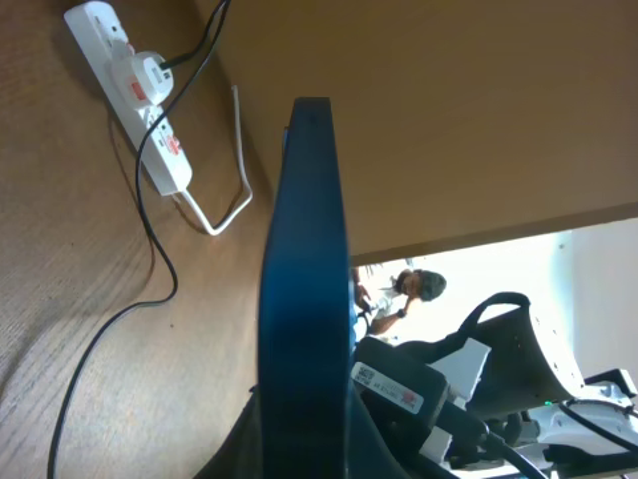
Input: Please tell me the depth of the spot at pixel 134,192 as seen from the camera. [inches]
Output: 18.0
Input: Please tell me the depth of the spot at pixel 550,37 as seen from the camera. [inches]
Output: 29.0
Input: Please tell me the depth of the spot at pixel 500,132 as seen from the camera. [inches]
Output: 32.7
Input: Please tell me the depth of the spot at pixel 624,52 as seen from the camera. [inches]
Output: 29.0
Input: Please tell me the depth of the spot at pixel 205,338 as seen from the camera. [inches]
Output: 20.8
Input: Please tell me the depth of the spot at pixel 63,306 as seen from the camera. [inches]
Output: 13.0
